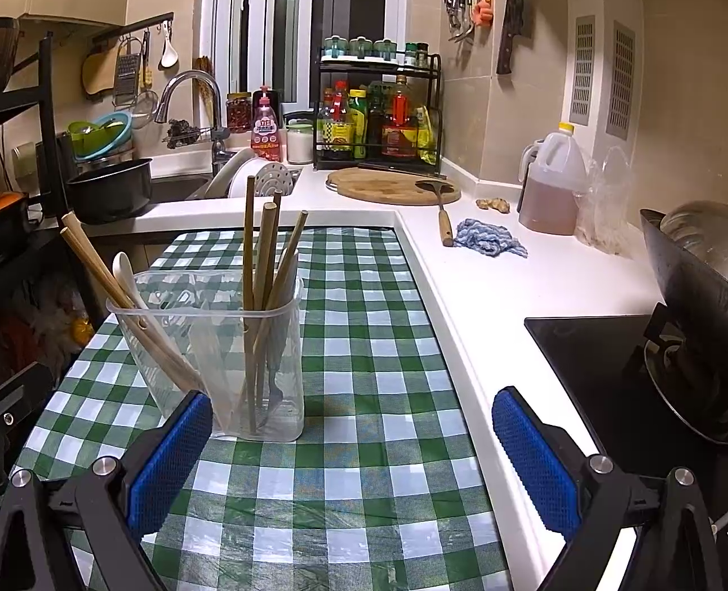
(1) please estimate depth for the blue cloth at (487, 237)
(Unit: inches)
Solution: Along the camera's viewing axis, the blue cloth at (487, 237) is 21.8 inches out.
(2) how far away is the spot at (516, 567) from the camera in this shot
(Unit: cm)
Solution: In camera coordinates, the spot at (516, 567) has a depth of 17.1 centimeters.
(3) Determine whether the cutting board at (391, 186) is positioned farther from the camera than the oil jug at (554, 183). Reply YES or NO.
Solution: YES
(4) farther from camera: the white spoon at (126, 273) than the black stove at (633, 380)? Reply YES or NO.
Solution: NO
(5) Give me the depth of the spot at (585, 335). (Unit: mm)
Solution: Along the camera's viewing axis, the spot at (585, 335) is 362 millimeters out.
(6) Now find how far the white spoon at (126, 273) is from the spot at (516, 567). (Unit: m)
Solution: The vector from the spot at (516, 567) to the white spoon at (126, 273) has a length of 0.366 meters.
